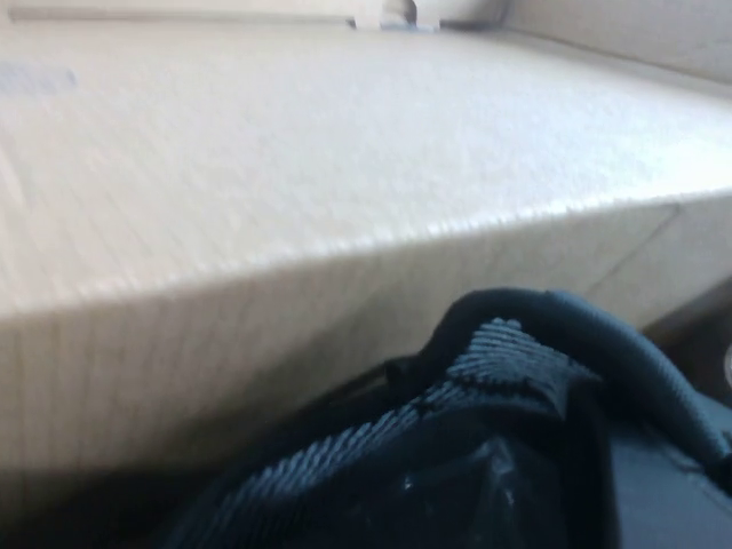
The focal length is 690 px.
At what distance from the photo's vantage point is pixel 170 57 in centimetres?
19.7

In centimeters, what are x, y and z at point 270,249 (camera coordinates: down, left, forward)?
(-0.6, 1.3, 9.8)

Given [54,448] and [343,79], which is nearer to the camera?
[54,448]

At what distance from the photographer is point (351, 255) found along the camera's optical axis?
0.346 ft

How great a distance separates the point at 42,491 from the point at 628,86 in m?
0.222

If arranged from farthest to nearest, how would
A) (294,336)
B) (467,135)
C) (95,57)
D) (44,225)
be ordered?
(95,57), (467,135), (294,336), (44,225)

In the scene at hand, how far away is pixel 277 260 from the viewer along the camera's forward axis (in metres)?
0.099

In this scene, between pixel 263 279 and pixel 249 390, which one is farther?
pixel 249 390

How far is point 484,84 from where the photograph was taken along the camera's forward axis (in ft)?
0.718

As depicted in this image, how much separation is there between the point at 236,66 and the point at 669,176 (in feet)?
0.387

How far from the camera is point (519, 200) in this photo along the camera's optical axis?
12.6cm

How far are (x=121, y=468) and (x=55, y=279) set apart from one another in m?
0.053

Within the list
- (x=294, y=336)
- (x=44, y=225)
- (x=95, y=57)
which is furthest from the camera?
(x=95, y=57)

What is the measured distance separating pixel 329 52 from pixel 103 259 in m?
0.168

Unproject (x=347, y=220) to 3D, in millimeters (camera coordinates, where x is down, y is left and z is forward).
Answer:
(-11, 2, 108)

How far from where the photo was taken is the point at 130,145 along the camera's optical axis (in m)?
0.125

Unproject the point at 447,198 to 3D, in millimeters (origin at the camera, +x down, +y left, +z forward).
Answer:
(-16, -15, 122)

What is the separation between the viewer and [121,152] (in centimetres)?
12.2

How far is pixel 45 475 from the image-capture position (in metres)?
0.115

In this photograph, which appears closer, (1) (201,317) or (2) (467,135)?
(1) (201,317)

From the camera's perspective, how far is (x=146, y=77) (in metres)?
0.174

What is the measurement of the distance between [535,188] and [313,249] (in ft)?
0.174
